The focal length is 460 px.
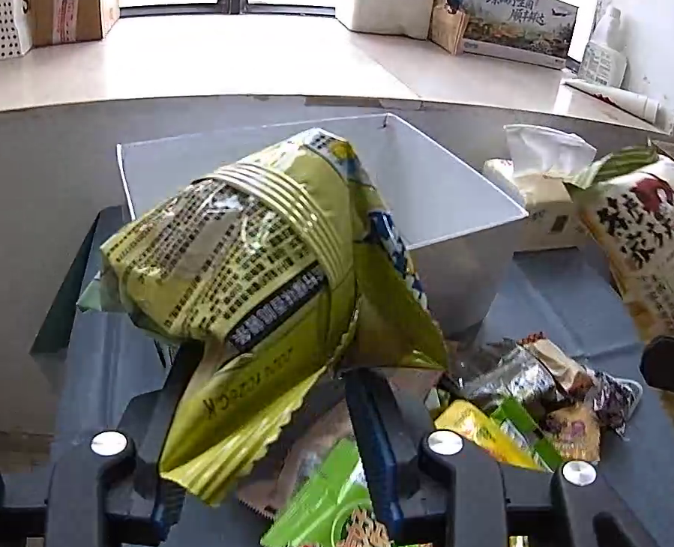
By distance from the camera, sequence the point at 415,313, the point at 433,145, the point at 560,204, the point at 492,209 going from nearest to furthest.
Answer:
the point at 415,313 → the point at 492,209 → the point at 433,145 → the point at 560,204

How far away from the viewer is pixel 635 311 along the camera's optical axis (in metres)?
0.15

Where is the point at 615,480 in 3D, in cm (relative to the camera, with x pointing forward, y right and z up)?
(30.0, 23.2, -17.1)

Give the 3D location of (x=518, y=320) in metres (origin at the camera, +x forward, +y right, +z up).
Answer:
(0.433, 0.181, -0.048)

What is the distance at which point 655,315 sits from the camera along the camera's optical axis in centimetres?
14.1

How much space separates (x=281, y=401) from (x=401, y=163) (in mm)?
430

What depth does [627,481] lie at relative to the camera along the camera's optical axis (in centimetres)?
29.9

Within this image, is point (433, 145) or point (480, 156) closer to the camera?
point (433, 145)

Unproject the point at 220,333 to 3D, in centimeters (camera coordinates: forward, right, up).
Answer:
(7.9, -2.0, -1.1)

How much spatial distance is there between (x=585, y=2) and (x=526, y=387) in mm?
953

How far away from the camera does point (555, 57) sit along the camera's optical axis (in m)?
0.84

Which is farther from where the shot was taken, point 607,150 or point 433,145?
point 607,150

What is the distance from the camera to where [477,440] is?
10.37 inches

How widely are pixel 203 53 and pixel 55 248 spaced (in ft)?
1.10

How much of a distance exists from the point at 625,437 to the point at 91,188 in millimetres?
603

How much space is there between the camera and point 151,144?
1.194ft

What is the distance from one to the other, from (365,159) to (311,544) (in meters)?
0.39

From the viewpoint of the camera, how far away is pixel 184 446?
7.3cm

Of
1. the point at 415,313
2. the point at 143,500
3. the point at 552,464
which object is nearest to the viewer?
the point at 143,500

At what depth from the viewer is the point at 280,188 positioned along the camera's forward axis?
0.309ft

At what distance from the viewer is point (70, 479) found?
6.2 centimetres

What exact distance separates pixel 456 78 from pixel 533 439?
0.52m
